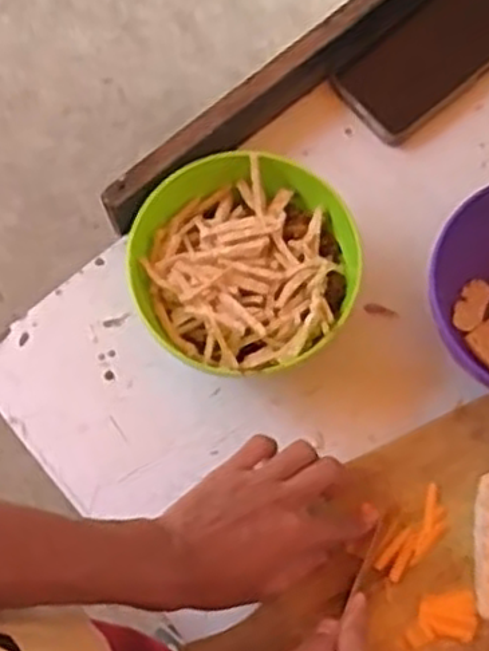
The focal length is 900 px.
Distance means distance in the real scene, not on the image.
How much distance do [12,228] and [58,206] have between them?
0.08 m

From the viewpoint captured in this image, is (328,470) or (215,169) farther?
(215,169)

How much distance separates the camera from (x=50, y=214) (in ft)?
4.93

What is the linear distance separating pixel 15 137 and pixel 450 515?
47.26 inches

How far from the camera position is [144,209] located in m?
0.60

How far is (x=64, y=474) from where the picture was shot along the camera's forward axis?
0.63 metres

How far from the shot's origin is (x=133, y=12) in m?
1.64

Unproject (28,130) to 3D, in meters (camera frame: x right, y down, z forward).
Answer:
(-0.370, -0.330, 1.578)

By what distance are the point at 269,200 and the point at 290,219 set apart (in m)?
0.02

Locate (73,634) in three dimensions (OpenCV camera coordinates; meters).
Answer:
(-0.091, 0.164, 0.460)

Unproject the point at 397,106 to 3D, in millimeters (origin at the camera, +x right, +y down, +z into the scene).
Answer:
(125, -177, 772)

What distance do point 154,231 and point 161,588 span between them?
9.80 inches

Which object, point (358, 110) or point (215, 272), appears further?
point (358, 110)

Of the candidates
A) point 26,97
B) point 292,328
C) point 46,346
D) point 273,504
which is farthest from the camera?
point 26,97

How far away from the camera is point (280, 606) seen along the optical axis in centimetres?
58.3

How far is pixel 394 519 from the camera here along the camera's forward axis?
1.975 ft

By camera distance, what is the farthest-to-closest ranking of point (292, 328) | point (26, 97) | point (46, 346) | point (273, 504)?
point (26, 97) > point (46, 346) > point (292, 328) > point (273, 504)

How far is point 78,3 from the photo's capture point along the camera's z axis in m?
1.64

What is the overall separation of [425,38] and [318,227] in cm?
24.9

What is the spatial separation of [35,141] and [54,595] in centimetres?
123.0

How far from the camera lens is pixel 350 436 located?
0.64m

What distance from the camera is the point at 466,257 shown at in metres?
0.64
